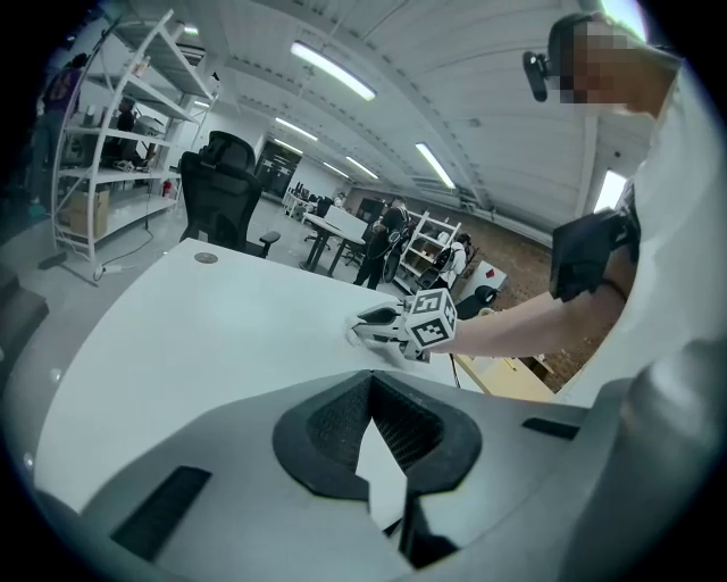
Question: How far back from the lens is point (508,262) in m? Just the number.
Answer: 2.98

Question: what depth is point (510,250) at
Measure in m. Just the number.
Answer: 2.98

Question: What's the depth of point (362,242) in this frame in m? Just the number.
Answer: 2.25

Question: point (298,199) further than 10m from cam
Answer: No

Question: Please report the distance between the lens and point (509,279). Measure in m. Just the number.
Answer: 2.91

Question: What's the camera's distance to point (331,226) in m? Just the number.
Answer: 2.21

Question: Give me the direct distance from point (298,199) to point (331,226). Measure in m. Just the number.
Answer: 3.84

Question: please estimate depth for point (442,149)
Measure in m. Just the number.
Answer: 2.44

